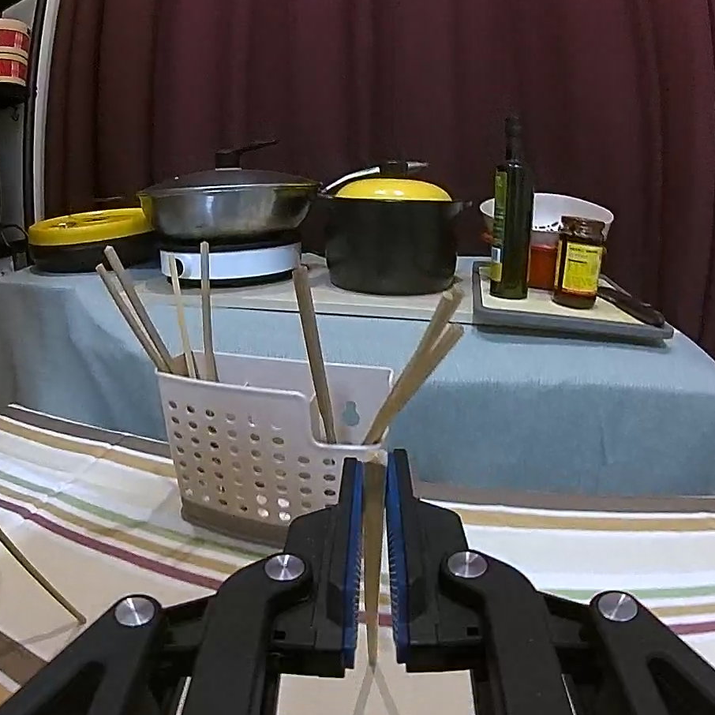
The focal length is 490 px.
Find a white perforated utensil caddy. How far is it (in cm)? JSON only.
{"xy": [250, 459], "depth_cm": 36.4}
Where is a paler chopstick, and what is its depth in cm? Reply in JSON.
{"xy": [145, 323], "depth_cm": 34.5}
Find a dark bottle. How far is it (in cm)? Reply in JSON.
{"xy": [514, 181], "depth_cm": 63.6}
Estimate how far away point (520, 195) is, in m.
0.641
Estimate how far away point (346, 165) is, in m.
1.075
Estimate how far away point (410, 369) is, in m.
0.302
